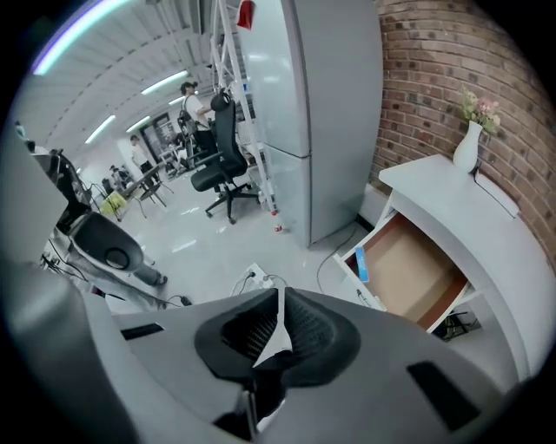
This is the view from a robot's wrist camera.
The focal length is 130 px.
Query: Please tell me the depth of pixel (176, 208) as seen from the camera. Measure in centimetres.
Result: Pixel (176, 208) sits about 190.9 centimetres away.
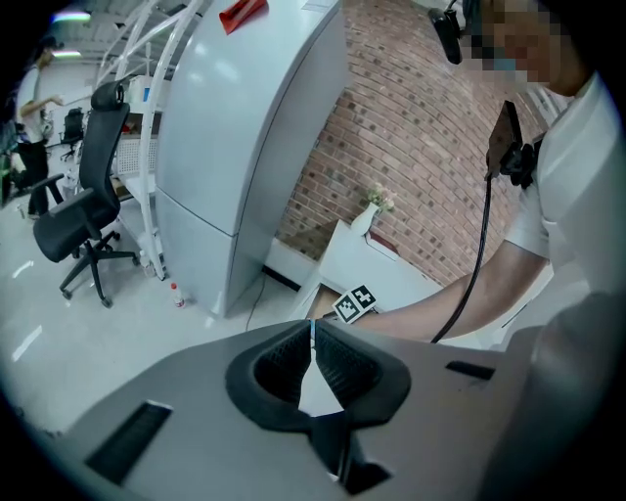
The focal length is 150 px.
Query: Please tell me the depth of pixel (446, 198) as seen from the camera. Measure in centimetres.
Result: Pixel (446, 198) sits about 80.4 centimetres away.
